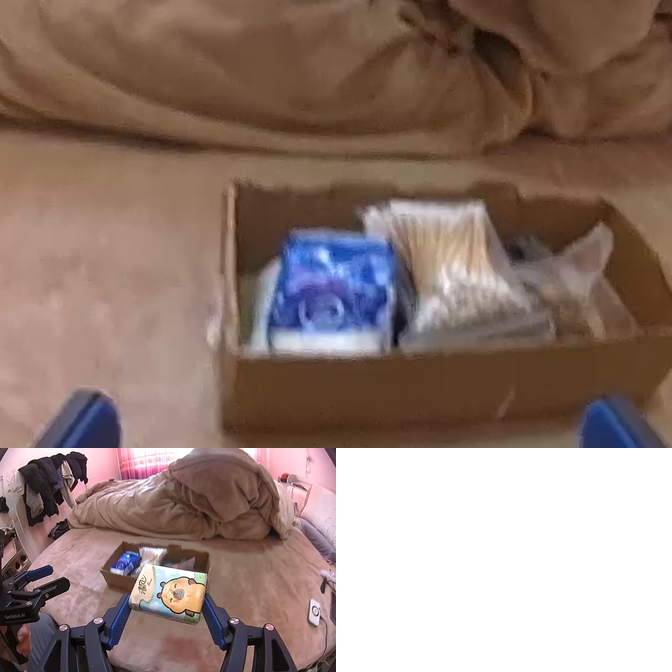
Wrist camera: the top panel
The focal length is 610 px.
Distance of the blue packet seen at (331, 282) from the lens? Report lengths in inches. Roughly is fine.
11 in.
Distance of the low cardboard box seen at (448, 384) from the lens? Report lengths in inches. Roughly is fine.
11 in.
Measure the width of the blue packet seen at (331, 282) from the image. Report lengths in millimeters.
56 mm.
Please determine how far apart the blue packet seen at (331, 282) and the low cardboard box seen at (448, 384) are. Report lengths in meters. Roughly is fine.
0.07 m.
